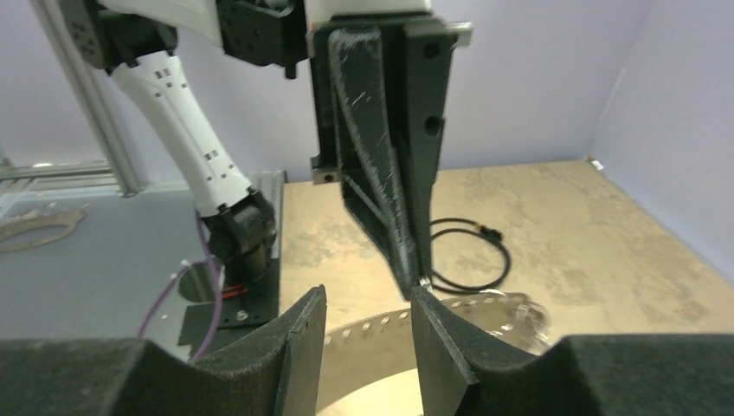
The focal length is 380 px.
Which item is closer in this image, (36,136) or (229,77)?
(229,77)

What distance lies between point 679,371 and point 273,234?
64.2 cm

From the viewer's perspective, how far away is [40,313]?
52.7 cm

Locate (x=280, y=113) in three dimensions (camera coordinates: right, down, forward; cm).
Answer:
(-18.5, -19.6, 73.8)

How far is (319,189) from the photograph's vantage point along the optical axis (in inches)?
30.95

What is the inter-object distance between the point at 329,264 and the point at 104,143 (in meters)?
0.481

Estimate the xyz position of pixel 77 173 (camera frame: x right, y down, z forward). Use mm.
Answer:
(-629, -83, 788)

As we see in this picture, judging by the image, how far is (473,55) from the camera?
2.387ft

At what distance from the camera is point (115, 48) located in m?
0.393

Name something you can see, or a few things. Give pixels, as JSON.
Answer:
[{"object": "blurred ring", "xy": [372, 328]}]

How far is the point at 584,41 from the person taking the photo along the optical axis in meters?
0.748

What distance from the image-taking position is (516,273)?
60.8cm

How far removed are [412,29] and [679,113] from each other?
76.5 centimetres

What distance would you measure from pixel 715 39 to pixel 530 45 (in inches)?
11.32

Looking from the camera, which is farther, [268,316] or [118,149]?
[118,149]

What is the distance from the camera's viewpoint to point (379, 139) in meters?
0.172

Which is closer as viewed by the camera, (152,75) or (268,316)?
(152,75)

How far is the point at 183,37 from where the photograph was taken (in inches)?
24.65
